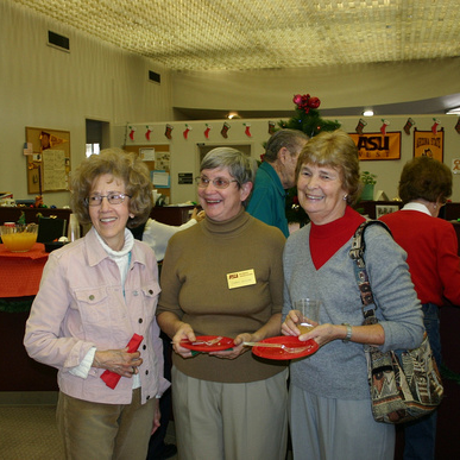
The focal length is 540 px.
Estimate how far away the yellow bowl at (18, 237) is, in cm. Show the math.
Endpoints: (0, 236), (37, 236)
Actual size ≈ 23.2 cm
Size in the image = 37 - 0 = 37 px
Distance from the camera = focal length × actual size / size in the image = 540 × 23.2 / 37 = 338.6 cm
